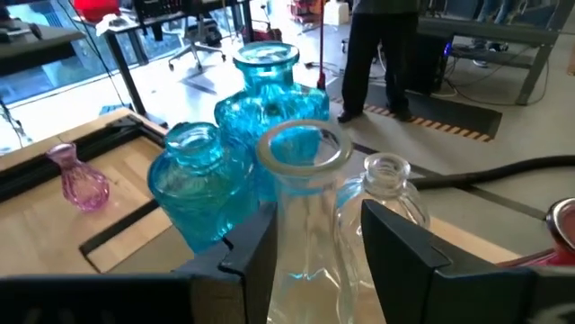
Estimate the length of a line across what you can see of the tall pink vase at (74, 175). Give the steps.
Physical size ≈ 11.3 cm
Edge pixels: (49, 150), (103, 205)
Apparent size = √((103 − 49)² + (205 − 150)²) = 77 px
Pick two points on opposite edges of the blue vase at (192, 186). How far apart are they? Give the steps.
Physical size ≈ 6.3 cm
Edge pixels: (163, 208), (246, 148)
Apparent size = √((246 − 163)² + (208 − 148)²) = 102 px
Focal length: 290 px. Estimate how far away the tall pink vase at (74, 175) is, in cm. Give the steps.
Distance from the camera = focal length × physical size ÷ apparent size = 290 × 11.3 ÷ 77 = 42.6 cm
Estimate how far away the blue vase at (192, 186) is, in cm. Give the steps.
Distance from the camera = focal length × physical size ÷ apparent size = 290 × 6.3 ÷ 102 = 17.9 cm
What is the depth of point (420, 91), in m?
2.631
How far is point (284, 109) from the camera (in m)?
0.205
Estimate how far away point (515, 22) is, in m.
2.364
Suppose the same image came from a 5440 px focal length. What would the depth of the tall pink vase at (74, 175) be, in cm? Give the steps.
Distance from the camera = focal length × physical size ÷ apparent size = 5440 × 11.3 ÷ 77 = 798.3 cm
